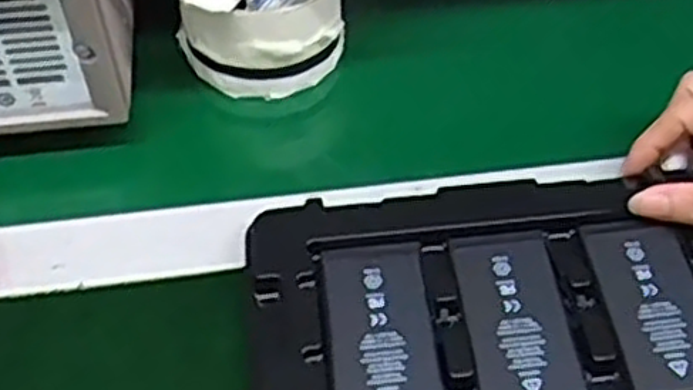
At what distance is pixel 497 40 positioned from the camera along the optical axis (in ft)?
2.074

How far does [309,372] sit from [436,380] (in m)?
0.051

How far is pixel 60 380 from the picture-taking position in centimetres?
39.6

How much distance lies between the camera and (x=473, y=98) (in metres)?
0.677

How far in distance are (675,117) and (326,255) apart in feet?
0.565

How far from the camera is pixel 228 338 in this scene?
0.399 m

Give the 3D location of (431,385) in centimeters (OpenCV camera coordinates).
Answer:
(3.4, 7.5, 37.5)

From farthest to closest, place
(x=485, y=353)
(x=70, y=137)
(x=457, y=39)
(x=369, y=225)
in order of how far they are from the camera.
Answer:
(x=457, y=39) > (x=70, y=137) > (x=369, y=225) > (x=485, y=353)

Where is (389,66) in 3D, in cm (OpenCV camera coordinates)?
(3.2, -9.5, 70.0)

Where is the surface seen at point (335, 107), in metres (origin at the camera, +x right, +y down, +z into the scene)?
(-0.009, -0.068, 0.738)

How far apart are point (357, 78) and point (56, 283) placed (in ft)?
1.147

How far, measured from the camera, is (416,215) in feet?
1.406

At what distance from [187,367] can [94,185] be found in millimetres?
160

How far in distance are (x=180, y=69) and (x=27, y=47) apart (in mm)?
95

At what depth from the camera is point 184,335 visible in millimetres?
405

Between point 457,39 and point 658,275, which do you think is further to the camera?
point 457,39

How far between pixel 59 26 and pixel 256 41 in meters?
0.093

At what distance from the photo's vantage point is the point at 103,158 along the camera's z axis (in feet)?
1.702

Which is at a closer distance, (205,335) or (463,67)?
(205,335)

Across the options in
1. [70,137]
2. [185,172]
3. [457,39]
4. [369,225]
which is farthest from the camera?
[457,39]

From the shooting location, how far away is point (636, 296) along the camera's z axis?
39.9 centimetres

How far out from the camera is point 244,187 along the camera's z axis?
53.1 cm

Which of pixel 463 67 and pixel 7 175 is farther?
pixel 463 67
